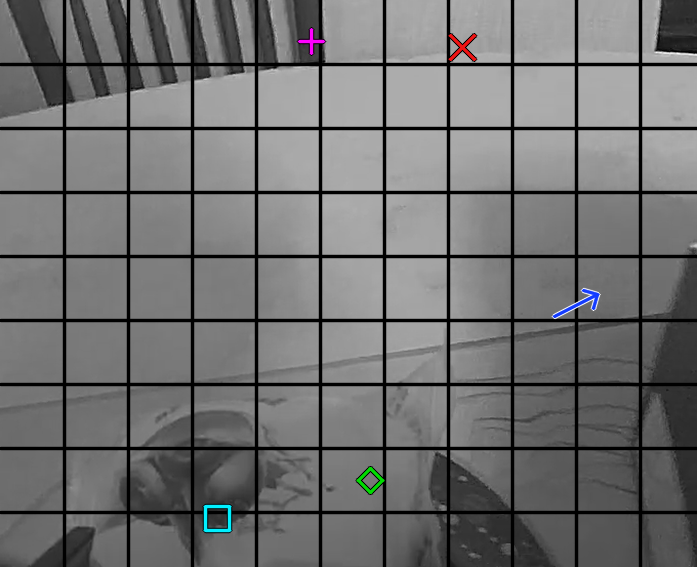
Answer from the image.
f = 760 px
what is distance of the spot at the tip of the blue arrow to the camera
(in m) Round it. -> 0.38 metres.
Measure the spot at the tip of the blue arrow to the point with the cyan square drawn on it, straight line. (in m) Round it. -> 0.30 metres.
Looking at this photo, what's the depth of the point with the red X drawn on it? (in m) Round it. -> 1.26 metres.
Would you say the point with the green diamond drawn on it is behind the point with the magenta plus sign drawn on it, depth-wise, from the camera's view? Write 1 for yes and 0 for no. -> 0
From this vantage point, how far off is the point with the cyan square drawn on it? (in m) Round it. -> 0.12 metres.
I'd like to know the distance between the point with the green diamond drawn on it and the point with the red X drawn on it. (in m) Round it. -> 1.23 metres.
